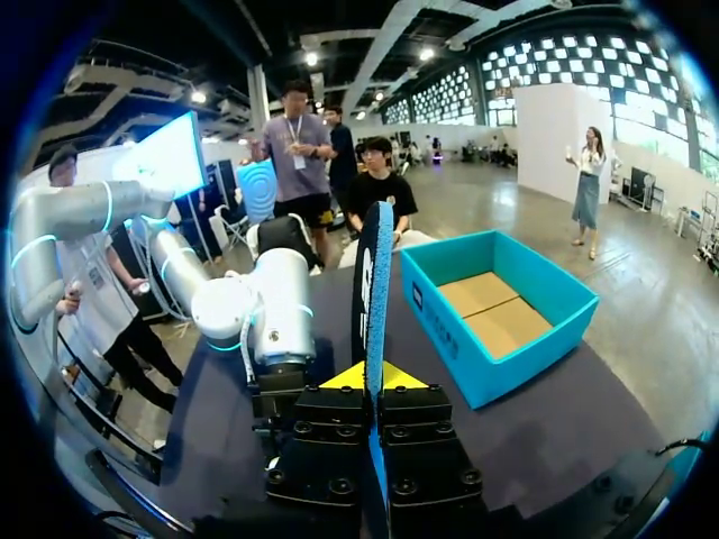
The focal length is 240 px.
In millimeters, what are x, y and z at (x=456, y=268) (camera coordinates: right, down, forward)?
(225, -20, 627)

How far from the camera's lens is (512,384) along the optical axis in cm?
32.3

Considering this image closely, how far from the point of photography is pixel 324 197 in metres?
1.681

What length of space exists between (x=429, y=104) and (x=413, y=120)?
80.1cm

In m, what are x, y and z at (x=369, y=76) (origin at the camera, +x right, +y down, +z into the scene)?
(-0.187, -5.953, 5.204)

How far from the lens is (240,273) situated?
2.714m

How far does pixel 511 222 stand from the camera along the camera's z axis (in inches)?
120.59

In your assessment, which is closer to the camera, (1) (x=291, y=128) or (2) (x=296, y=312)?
(2) (x=296, y=312)

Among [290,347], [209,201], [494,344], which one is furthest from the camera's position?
[209,201]

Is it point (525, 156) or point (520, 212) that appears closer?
point (520, 212)

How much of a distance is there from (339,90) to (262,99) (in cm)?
279.0

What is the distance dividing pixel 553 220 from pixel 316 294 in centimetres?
401.9

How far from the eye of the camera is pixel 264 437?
261mm

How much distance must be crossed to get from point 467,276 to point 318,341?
1.462 feet

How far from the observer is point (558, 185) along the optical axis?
3.750m

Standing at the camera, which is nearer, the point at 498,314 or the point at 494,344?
the point at 494,344

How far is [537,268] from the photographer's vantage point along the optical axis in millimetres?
469

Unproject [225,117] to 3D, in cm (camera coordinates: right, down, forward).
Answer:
(-426.2, -451.5, 455.9)

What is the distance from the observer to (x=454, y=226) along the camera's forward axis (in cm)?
311.7

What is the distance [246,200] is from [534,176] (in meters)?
5.833

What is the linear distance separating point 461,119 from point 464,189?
10.380 feet

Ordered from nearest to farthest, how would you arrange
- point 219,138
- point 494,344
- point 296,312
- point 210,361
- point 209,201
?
1. point 296,312
2. point 494,344
3. point 210,361
4. point 209,201
5. point 219,138

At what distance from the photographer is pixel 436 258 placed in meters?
0.600
